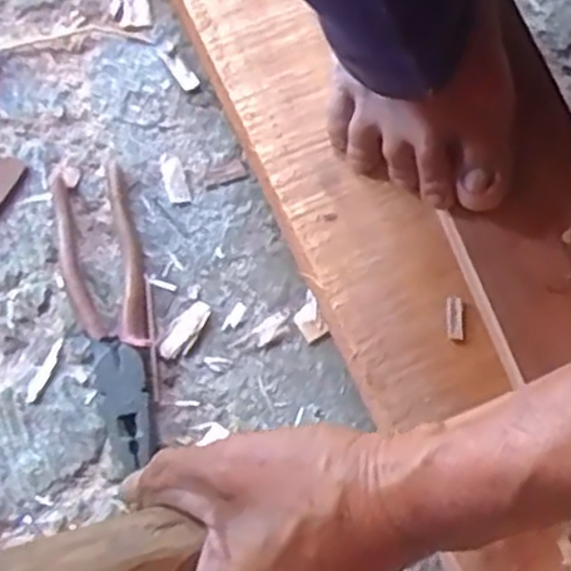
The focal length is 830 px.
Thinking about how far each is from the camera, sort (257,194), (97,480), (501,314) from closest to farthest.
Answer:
1. (501,314)
2. (97,480)
3. (257,194)

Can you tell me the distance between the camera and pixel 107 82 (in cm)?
58.9

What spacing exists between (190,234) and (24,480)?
17.9cm

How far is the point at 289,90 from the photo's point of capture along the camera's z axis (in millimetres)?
507

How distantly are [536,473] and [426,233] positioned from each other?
0.23 metres

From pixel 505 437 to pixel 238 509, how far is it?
102 mm

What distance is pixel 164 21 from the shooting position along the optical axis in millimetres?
604

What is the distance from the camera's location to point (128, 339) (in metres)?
0.51

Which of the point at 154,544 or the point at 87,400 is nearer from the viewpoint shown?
the point at 154,544

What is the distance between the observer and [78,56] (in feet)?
1.97

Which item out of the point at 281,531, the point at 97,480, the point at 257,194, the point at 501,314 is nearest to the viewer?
the point at 281,531

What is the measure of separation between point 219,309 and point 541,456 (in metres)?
0.31

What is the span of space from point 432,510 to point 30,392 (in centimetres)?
31.5

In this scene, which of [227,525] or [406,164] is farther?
[406,164]

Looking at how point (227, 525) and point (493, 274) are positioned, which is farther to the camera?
point (493, 274)

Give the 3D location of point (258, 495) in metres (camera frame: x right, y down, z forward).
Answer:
(-0.009, 0.076, 0.303)

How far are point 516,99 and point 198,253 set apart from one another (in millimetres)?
219

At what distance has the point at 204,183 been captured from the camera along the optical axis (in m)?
0.56

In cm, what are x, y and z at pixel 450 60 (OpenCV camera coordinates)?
(8.1, -10.9, 40.4)

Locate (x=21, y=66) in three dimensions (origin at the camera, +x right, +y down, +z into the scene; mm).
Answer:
(-177, -148, 596)

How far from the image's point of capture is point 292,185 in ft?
1.58

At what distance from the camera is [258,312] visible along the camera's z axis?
532 mm

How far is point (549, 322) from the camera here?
41.8 cm
